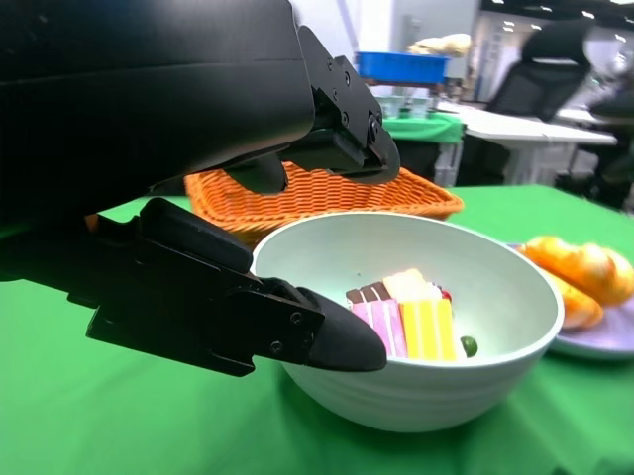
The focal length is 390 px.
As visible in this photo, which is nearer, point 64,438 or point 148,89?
point 148,89

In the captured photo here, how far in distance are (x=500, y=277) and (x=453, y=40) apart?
96.2 centimetres

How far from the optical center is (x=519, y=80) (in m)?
1.786

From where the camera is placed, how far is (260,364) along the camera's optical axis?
301 millimetres

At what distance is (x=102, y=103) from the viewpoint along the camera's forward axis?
66 millimetres

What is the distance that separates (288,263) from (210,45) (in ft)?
0.795

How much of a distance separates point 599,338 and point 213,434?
34.2 centimetres

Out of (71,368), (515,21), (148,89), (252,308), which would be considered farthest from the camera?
(515,21)

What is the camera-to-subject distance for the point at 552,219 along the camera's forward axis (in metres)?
0.638

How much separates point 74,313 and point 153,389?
0.415 ft

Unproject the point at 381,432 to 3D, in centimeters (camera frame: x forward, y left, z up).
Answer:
(25.2, -3.8, -12.7)

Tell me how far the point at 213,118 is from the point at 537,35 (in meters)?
2.056

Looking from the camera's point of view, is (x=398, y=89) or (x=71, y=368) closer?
(x=71, y=368)

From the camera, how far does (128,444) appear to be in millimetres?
232

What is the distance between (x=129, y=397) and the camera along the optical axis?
0.860 feet

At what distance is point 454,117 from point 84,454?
110.9 centimetres

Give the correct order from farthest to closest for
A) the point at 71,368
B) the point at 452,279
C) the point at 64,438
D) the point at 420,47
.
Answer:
the point at 420,47 → the point at 452,279 → the point at 71,368 → the point at 64,438

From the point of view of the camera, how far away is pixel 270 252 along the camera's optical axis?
0.949 ft

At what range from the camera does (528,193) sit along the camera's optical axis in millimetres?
760

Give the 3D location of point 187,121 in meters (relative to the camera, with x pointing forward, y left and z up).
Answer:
(0.075, 0.026, 0.023)

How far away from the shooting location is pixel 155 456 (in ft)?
0.742

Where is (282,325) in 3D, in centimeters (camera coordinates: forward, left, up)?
(11.7, 1.2, -2.6)

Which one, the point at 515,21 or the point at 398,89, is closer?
the point at 398,89
